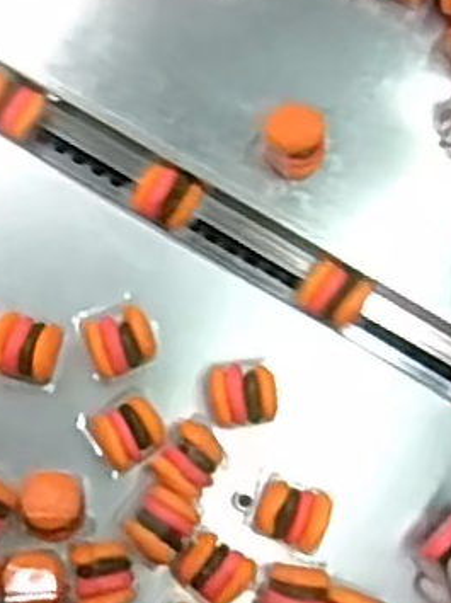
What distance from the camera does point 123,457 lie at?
480 millimetres

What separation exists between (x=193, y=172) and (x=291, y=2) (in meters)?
0.121

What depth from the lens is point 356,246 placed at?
0.589 meters

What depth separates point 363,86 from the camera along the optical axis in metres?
0.575

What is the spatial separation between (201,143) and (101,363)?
0.134 metres

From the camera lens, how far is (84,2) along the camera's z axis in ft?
1.821

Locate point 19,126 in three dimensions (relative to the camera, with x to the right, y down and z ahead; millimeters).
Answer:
(-110, -93, 522)

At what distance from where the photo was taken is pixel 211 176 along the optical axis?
20.89 inches

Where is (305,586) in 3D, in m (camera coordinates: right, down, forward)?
(0.037, 0.134, 0.483)

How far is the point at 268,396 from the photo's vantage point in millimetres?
494

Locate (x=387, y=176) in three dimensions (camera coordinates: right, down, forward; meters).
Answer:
(0.091, -0.071, 0.579)

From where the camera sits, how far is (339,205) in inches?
23.17

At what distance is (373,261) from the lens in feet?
1.917

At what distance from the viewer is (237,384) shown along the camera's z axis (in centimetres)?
49.1
